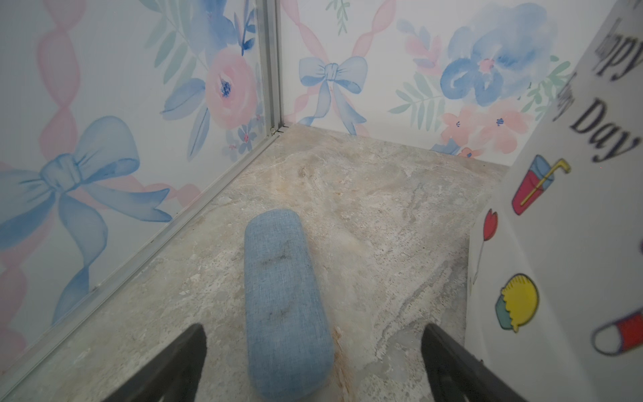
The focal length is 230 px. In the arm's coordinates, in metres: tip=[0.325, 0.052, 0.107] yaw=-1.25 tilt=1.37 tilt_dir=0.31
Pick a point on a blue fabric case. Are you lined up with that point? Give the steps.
Blue fabric case: pixel (285, 305)
Spot straight below the gripper: (311, 385)
Error right in the image ~ -0.020 m
Error up in the image ~ 0.042 m
Image right, in the arm's axes = (cos(yaw), sin(yaw)) = (cos(-1.25), sin(-1.25)) = (0.315, -0.949)
Image up, in the arm's axes = (-sin(yaw), cos(yaw)) = (0.949, 0.315)
Move = error right * image right + error up * image up = -0.020 * (0.315, -0.949) + 0.042 * (0.949, 0.315) = (0.034, 0.032) m
New position = tip + move = (0.325, 0.052) + (0.034, 0.032) = (0.359, 0.084) m
Distance to move = sqrt(0.034**2 + 0.032**2) = 0.047 m
Lined up (within 0.02 m)? 0.047 >= 0.02, so no
